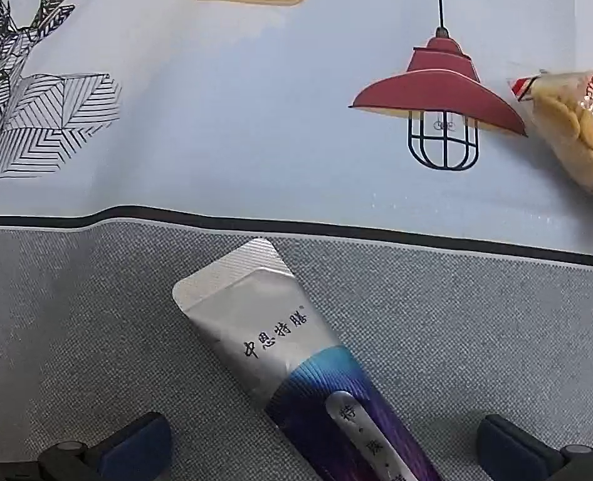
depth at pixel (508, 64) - 19.7 cm
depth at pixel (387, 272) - 16.3 cm
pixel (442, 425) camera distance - 13.7 cm
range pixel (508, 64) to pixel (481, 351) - 13.8 cm
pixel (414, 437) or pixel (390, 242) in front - pixel (414, 437)
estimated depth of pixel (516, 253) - 16.5 cm
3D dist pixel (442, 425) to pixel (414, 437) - 1.0 cm
